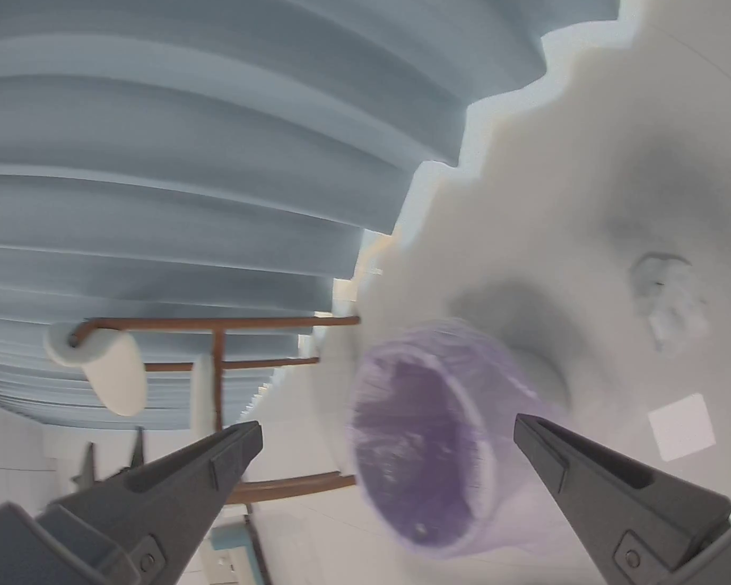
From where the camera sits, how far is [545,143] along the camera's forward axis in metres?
0.359

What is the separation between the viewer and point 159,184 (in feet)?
1.262

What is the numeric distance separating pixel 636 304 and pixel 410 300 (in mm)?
447

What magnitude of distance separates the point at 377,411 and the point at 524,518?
1.076ft

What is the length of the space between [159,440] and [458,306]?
3.929m

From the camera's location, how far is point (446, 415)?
331mm

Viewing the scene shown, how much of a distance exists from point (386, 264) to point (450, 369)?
517 mm

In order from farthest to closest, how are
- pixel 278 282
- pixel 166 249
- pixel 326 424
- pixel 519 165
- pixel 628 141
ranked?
pixel 326 424, pixel 278 282, pixel 166 249, pixel 519 165, pixel 628 141

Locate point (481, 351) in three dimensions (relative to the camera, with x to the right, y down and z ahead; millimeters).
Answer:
(107, 54, 237)

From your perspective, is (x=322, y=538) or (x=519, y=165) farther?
(x=322, y=538)

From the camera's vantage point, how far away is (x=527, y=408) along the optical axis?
198mm

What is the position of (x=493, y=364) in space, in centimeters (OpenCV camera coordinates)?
(11.3, 6.4, 22.5)

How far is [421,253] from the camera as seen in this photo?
1.990ft

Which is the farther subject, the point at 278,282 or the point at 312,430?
the point at 312,430

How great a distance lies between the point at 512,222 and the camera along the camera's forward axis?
16.33 inches

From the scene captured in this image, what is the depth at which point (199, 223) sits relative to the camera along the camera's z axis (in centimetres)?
54.5

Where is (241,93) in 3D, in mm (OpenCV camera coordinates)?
(-197, -302, 350)

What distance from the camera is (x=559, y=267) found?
13.49 inches

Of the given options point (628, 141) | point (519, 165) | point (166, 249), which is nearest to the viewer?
point (628, 141)

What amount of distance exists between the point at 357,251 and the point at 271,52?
0.525m

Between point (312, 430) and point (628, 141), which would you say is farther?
point (312, 430)

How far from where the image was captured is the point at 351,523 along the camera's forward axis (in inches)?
31.34

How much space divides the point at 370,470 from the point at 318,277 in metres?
0.606
